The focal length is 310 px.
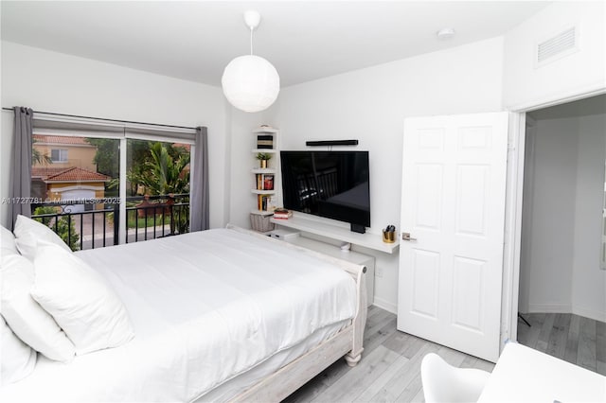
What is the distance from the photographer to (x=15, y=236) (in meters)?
2.17

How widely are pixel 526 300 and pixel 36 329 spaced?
404cm

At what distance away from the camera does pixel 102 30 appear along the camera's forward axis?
254 cm

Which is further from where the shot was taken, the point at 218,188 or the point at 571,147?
the point at 218,188

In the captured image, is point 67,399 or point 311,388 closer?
point 67,399

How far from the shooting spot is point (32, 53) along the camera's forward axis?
2.93 m

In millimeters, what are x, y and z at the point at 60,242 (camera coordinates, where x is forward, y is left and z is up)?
(2107, 1643, -279)

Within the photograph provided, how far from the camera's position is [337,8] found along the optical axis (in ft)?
7.01

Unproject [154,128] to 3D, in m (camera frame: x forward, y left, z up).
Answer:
(3.67, 1.74, 0.86)

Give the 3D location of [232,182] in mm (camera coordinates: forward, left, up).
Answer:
(4387, 993, 273)

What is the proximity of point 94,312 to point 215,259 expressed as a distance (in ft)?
3.75

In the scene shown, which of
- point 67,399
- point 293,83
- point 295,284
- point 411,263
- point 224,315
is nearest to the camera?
point 67,399

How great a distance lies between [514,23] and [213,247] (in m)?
2.94

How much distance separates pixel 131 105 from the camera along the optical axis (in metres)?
3.53

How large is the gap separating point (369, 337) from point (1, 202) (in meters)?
3.58

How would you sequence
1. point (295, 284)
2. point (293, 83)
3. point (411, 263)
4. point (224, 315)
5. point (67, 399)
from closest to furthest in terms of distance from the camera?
point (67, 399), point (224, 315), point (295, 284), point (411, 263), point (293, 83)

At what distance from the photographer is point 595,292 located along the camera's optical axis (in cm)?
315

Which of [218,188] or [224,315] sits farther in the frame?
[218,188]

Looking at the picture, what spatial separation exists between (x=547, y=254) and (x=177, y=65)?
4475 millimetres

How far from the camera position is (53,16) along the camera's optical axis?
232cm

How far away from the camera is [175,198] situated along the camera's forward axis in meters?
4.07

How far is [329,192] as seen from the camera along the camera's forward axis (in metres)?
3.61

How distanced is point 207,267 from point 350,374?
4.26ft
